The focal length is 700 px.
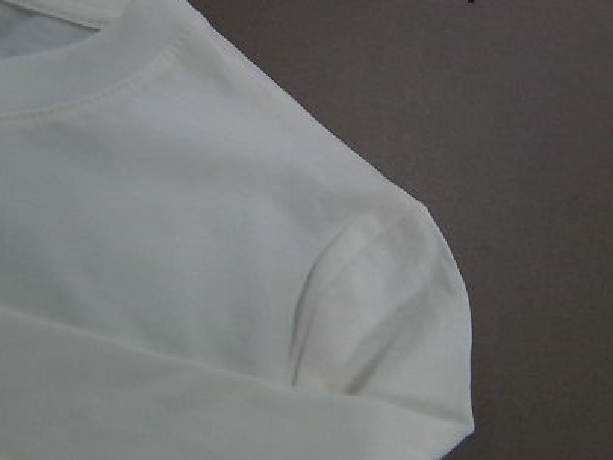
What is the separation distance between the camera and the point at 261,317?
24.2 cm

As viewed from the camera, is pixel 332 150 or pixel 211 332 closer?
pixel 211 332

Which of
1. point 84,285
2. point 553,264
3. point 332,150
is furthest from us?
point 553,264

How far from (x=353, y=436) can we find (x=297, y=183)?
95 millimetres

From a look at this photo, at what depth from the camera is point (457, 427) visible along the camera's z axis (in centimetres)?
22.3

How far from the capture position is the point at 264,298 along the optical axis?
244 millimetres

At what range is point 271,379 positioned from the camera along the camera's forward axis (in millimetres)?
235

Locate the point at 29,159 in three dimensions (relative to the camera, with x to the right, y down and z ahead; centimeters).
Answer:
(-9.2, -2.3, 23.1)

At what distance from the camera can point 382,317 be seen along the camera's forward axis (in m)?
0.258

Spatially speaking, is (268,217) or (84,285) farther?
(268,217)

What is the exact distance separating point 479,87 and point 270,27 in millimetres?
100

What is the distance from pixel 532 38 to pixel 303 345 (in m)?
0.200

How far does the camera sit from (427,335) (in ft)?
0.796

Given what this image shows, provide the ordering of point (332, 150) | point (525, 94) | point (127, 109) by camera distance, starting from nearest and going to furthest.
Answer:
point (127, 109) → point (332, 150) → point (525, 94)

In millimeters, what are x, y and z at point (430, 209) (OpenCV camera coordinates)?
(50, -8, 284)

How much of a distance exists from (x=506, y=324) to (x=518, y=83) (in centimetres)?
11.8

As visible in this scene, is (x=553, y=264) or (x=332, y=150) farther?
(x=553, y=264)

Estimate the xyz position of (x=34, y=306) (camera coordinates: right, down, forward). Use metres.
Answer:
(-0.084, 0.024, 0.216)

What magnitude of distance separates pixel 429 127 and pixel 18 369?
18.6 cm

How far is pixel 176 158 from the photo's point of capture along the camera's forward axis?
0.250 meters

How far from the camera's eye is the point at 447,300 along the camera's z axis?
0.251m

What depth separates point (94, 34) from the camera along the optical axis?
25.4cm

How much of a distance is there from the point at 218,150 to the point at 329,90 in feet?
0.192
